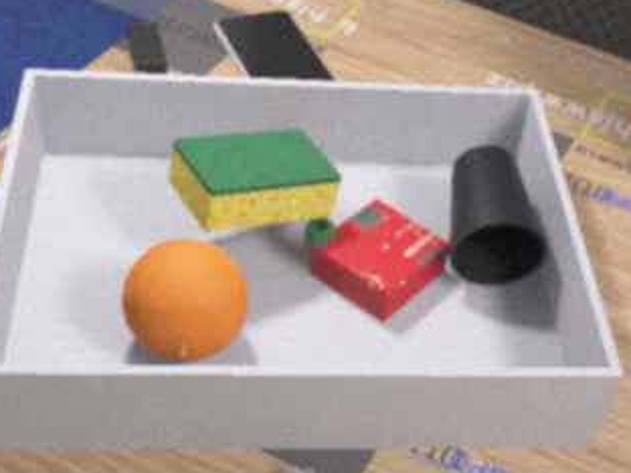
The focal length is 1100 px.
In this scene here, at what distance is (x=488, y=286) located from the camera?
32.17 inches

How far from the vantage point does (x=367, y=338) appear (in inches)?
30.65

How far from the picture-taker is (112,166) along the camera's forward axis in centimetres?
89.6

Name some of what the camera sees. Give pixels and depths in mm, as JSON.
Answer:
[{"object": "sponge", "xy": [253, 178], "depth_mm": 761}, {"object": "cup", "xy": [488, 203], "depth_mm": 781}]

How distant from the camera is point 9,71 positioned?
212.3cm

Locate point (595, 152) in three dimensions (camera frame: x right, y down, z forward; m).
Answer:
(0.246, -0.073, 0.960)

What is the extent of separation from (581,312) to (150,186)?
0.353 metres

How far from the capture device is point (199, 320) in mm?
701

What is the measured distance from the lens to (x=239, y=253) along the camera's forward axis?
83.3 cm

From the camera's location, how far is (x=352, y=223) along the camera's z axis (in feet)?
2.693

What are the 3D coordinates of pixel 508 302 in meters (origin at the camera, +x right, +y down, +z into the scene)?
(0.144, 0.049, 0.814)

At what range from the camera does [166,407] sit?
2.207ft
